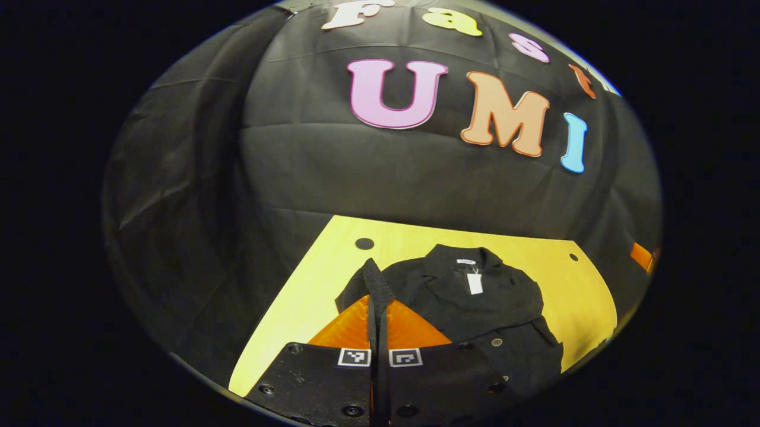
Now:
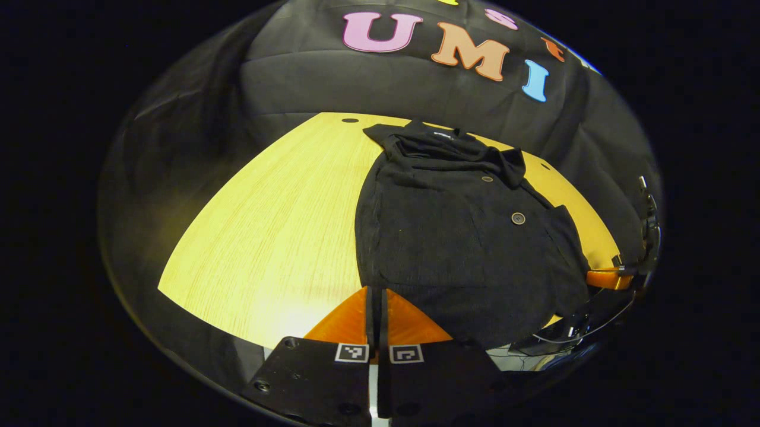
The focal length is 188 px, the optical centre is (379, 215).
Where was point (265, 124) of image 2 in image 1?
[277, 221]
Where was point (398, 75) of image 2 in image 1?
[420, 168]
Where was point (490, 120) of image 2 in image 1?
[523, 211]
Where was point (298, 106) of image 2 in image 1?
[310, 202]
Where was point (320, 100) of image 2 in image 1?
[332, 199]
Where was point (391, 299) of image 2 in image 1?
on the gripper
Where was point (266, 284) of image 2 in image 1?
out of view
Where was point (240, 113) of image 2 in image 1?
[248, 200]
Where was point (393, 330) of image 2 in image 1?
on the gripper
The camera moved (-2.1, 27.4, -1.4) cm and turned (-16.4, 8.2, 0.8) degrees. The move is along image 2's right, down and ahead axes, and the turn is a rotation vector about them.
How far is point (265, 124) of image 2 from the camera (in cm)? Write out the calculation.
In image 1: (277, 221)
Lens distortion: too large to triangulate
Estimated depth: about 61.0 cm
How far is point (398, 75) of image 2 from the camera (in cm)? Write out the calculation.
In image 1: (420, 168)
Lens distortion: too large to triangulate
Estimated depth: about 51.5 cm
